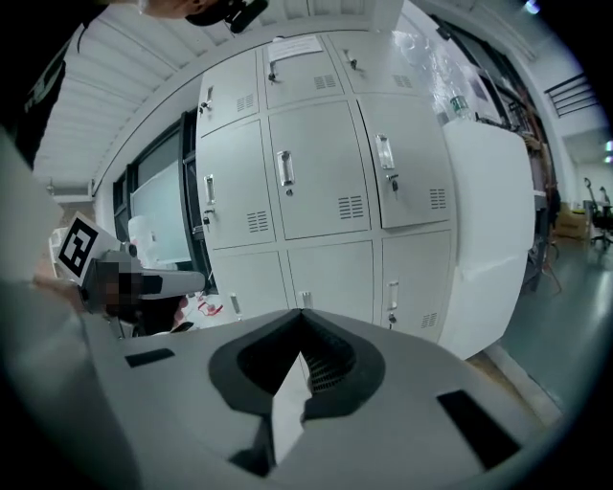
> What's the length of the vector from the surface at (383, 218) to the surface at (397, 251) (mm)?
110mm
> Camera-to-surface at (280, 252) range (mm)?
449mm
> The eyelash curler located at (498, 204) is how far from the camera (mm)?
I can't spot any eyelash curler.
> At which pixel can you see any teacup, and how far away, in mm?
I don't see the teacup anywhere in the frame.
> Locate any locker doors and estimate the distance from the camera (mm).
(311, 172), 396mm
> Find a vertical pull handle. Give the pixel, then the depth in mm.
(285, 170), 405mm
